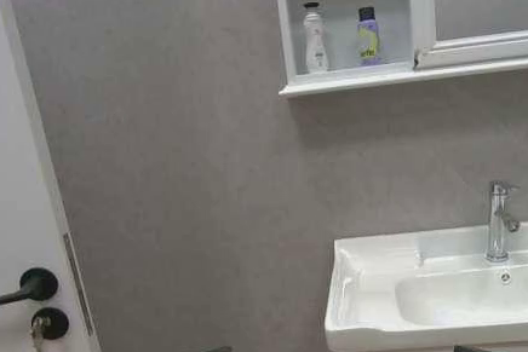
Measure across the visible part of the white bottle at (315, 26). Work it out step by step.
Physical span ≈ 14.5 cm
Edge pixels: (314, 2), (317, 71)
Span in the image = √((317 − 314)² + (71 − 2)²) = 69 px
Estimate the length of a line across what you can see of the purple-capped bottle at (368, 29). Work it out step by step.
Physical span ≈ 12.0 cm
Edge pixels: (368, 6), (368, 64)
Span in the image = 64 − 6 = 58 px
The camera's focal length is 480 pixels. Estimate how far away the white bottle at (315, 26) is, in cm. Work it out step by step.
Depth = focal length × physical span / span in the image = 480 × 14.5 / 69 = 100.9 cm
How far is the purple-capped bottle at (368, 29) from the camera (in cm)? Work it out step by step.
Depth = focal length × physical span / span in the image = 480 × 12.0 / 58 = 99.3 cm
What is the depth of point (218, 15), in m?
1.111
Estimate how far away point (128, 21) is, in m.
1.127
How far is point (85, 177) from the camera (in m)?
1.240
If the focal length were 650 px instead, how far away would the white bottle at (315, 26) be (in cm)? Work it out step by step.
Depth = focal length × physical span / span in the image = 650 × 14.5 / 69 = 136.6 cm
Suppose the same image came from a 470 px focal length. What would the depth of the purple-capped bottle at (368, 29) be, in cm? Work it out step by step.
Depth = focal length × physical span / span in the image = 470 × 12.0 / 58 = 97.2 cm
